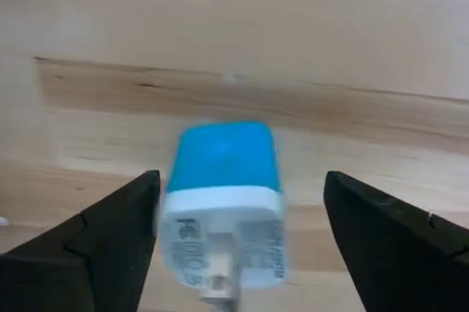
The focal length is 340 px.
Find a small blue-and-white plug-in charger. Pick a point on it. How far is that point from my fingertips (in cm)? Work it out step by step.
Where the fingertips would meet: at (245, 186), depth: about 11.0 cm
Small blue-and-white plug-in charger: at (222, 207), depth: about 8.0 cm
Forward = object depth - fingertip depth = 8.0 - 11.0 = -3.0 cm
Right of the fingertips: about -0.8 cm
Down from the fingertips: about 0.0 cm
Total distance = sqrt(forward^2 + right^2 + down^2) = sqrt((-3.0)^2 + (-0.8)^2 + 0.0^2) = 3.1 cm
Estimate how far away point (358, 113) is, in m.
0.110
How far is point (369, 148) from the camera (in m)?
0.118
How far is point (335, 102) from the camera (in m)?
0.109
